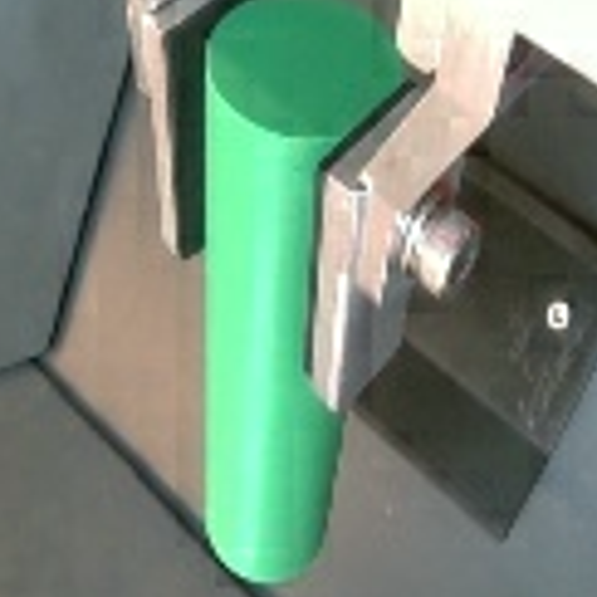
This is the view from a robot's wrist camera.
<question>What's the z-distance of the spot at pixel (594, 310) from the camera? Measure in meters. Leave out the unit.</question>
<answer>0.351</answer>
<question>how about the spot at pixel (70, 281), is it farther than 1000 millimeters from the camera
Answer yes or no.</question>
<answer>No.</answer>
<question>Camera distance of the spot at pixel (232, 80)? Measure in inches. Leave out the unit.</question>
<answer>4.8</answer>
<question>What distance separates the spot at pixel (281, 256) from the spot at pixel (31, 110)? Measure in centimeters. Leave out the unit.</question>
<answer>37.2</answer>
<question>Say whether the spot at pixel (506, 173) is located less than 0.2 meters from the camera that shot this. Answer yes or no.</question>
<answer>No.</answer>
